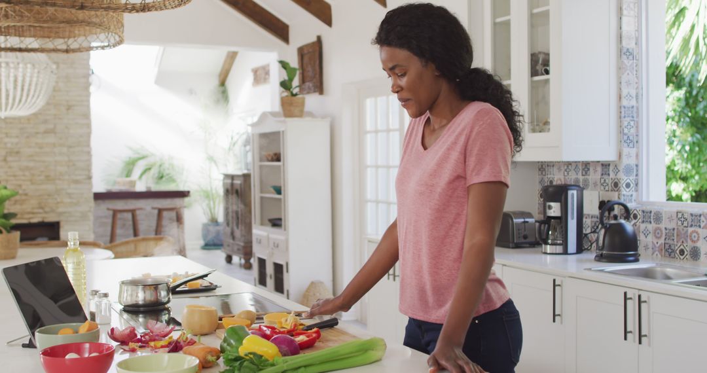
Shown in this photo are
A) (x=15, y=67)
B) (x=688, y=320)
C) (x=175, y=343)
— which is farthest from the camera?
(x=15, y=67)

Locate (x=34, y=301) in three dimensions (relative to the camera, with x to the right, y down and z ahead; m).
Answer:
(-0.78, 0.28, 1.77)

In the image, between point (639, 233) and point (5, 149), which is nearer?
point (639, 233)

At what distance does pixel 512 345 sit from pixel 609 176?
2300mm

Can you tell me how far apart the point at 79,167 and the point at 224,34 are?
1.91 meters

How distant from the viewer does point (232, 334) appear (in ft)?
5.00

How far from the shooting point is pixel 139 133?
1168 centimetres

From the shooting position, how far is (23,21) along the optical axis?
2.53 meters

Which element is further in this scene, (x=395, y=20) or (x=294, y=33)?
(x=294, y=33)

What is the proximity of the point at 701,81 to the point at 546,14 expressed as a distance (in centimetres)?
81

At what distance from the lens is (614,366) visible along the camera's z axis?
2893 mm

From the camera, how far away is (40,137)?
6.72 m

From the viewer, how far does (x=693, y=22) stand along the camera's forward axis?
11.3 feet

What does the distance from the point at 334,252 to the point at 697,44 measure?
12.2ft

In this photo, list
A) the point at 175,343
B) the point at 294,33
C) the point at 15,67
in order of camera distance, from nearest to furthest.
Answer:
the point at 175,343, the point at 15,67, the point at 294,33

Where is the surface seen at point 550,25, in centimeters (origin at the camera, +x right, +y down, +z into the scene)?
(98, -80, 357)

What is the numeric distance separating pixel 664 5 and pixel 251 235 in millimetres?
6114

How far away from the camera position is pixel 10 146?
260 inches

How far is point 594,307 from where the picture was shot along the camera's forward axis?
2971 millimetres

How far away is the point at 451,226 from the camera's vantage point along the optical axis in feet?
5.42

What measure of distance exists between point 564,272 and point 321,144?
3.52m

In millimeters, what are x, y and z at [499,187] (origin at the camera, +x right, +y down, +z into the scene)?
(318, 2, 1569)
